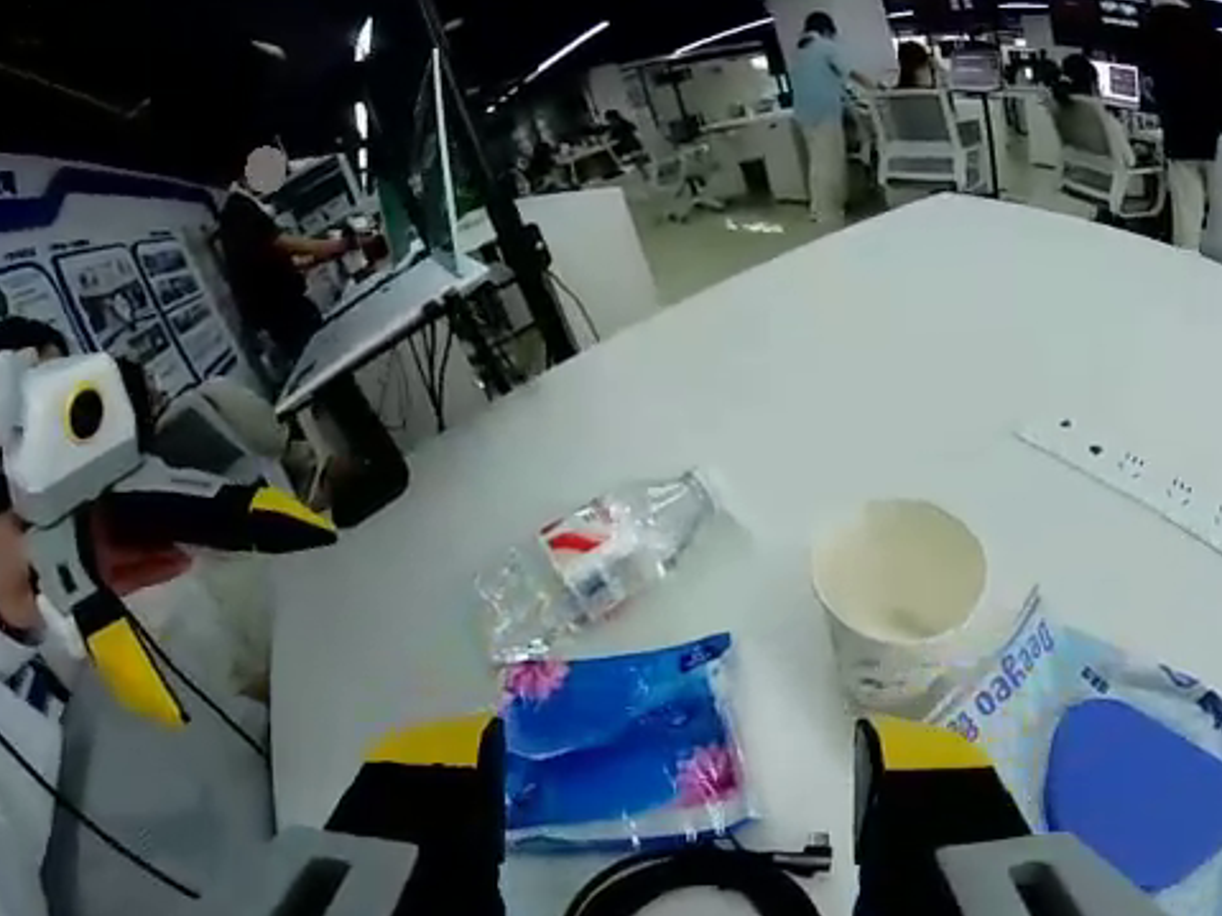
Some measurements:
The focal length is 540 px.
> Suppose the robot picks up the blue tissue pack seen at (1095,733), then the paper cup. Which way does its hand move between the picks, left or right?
left
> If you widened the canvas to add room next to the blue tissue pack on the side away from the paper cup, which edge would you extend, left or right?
right
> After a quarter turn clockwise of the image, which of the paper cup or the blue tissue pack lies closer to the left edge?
the blue tissue pack
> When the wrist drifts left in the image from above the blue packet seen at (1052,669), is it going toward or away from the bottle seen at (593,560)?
toward
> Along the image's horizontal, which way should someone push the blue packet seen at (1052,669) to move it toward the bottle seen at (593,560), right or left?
left
